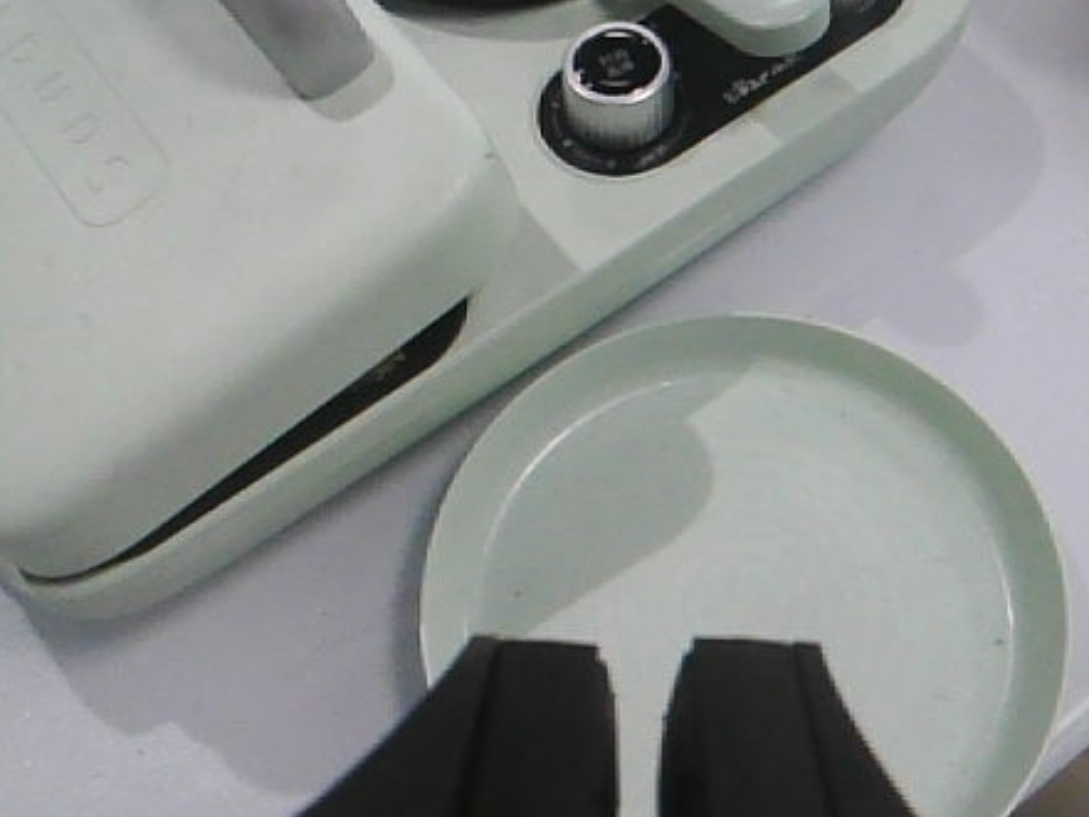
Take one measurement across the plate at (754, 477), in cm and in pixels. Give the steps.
Actual span ≈ 18.5 cm
Edge pixels: (425, 664), (1056, 546)
Span in pixels = sqrt((1056 - 425)^2 + (664 - 546)^2) = 642 px
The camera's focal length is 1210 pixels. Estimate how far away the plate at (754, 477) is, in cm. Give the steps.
Distance = focal length * actual span / span in pixels = 1210 * 18.5 / 642 = 34.9 cm
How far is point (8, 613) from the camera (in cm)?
37.5
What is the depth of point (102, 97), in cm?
31.5
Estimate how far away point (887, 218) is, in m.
0.429
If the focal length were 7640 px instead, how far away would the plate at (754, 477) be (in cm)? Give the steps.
Distance = focal length * actual span / span in pixels = 7640 * 18.5 / 642 = 220.2 cm
